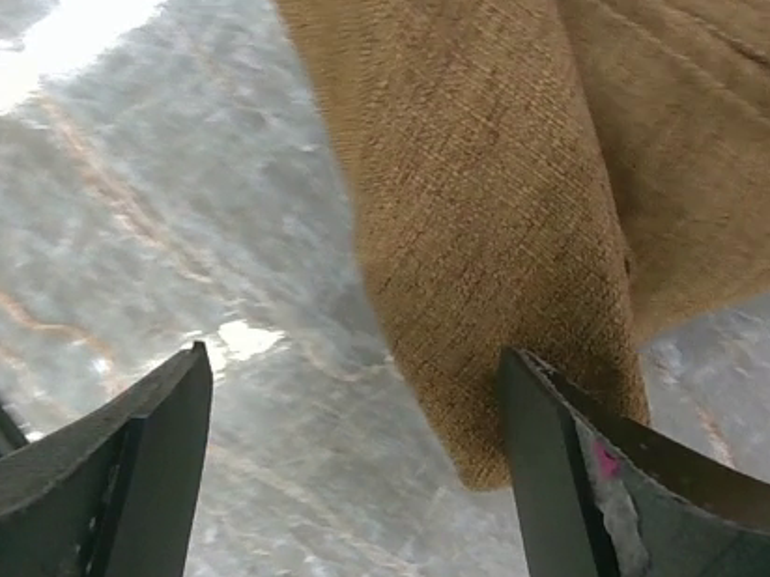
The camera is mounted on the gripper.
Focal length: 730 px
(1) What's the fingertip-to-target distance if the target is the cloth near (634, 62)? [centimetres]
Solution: 9.4 cm
